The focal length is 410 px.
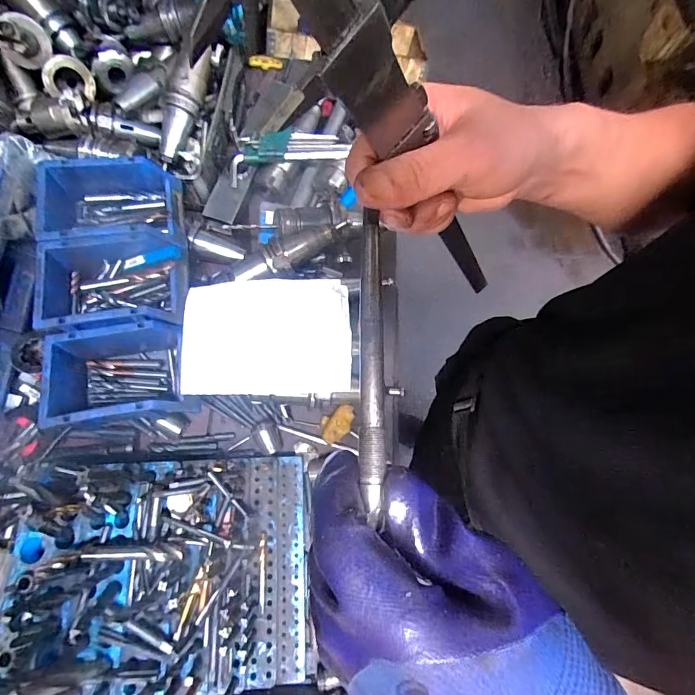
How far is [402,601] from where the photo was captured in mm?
141

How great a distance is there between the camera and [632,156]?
277mm

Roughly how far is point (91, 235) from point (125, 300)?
8.0 cm

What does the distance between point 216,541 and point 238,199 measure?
461 mm

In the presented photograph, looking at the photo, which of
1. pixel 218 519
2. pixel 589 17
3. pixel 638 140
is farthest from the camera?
pixel 589 17

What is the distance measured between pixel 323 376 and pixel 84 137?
458mm

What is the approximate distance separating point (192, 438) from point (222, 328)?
14.6 cm

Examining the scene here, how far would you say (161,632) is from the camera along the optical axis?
0.409 meters

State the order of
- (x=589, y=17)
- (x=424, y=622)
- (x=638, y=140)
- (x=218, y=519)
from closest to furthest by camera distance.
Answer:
(x=424, y=622) → (x=638, y=140) → (x=218, y=519) → (x=589, y=17)

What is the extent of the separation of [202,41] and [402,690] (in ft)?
0.712

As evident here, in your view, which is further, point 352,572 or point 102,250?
point 102,250

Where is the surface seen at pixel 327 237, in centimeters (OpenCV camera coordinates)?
(-2.7, -14.6, 53.9)

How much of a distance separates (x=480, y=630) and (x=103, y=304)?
506 mm

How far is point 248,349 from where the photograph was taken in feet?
1.625

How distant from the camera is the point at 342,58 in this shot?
152 mm

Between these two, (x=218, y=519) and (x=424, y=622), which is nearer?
(x=424, y=622)

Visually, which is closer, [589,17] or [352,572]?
[352,572]

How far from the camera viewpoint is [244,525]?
46.0cm

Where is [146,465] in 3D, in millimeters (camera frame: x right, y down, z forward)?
(-230, 135, 464)

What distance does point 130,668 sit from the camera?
39.6 cm

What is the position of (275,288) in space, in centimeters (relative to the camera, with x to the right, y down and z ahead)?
(-9.1, -7.5, 51.4)

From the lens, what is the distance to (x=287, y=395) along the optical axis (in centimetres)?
49.3

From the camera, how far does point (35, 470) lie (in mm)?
469
